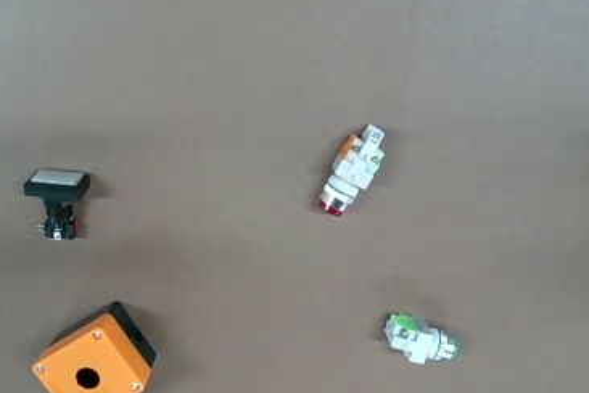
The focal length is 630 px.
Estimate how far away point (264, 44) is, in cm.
53.2
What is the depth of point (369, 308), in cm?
59.1
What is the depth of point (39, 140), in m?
0.56
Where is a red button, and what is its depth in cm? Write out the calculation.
Position in the image: (351, 169)
Opposite edges: (332, 213), (375, 126)
Apparent size = sqrt((375 - 332)^2 + (213 - 126)^2) = 97 px
Actual size: about 8.4 cm
Depth = focal length * actual size / apparent size = 630 * 8.4 / 97 = 54.6 cm
